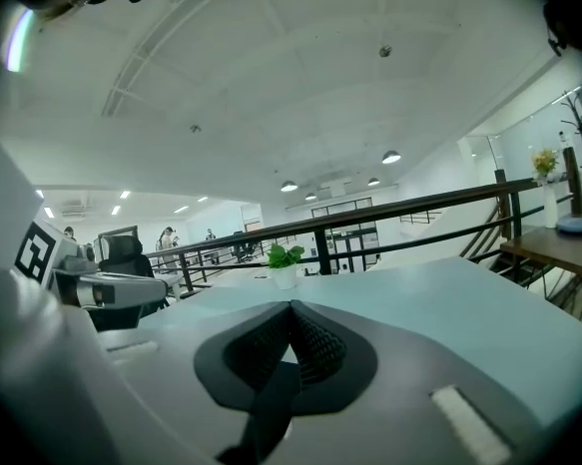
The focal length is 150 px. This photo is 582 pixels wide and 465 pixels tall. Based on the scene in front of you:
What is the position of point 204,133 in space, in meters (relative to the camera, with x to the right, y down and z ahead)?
(-2.024, -2.286, 2.842)

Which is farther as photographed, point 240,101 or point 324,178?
point 324,178

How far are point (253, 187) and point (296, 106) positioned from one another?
303.6 cm

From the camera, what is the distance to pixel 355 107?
287.1cm

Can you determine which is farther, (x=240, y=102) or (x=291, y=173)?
(x=291, y=173)

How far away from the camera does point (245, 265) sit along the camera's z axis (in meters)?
1.09

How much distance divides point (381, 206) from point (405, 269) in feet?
1.15

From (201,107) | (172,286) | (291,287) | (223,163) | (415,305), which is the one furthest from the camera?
(223,163)

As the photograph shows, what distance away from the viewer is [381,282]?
18.45 inches

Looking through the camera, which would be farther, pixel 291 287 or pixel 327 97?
pixel 327 97

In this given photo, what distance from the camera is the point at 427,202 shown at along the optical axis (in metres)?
0.61

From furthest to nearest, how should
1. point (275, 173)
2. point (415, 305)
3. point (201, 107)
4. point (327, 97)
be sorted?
point (275, 173) → point (327, 97) → point (201, 107) → point (415, 305)

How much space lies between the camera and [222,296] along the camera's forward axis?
62.0cm

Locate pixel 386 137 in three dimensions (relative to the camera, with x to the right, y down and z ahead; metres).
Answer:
(3.228, -3.200, 4.053)

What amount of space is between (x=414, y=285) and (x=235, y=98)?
142.10 inches

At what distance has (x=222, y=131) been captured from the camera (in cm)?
299.4

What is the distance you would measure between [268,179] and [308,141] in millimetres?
2108

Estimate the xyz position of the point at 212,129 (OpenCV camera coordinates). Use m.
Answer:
(-1.811, -2.344, 2.817)

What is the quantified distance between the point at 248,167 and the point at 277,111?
82.91 inches

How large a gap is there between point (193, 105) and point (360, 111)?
3.83 m

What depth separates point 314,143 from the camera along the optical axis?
4.31m

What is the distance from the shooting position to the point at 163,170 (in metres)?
2.50

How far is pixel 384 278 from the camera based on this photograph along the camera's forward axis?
1.608 ft
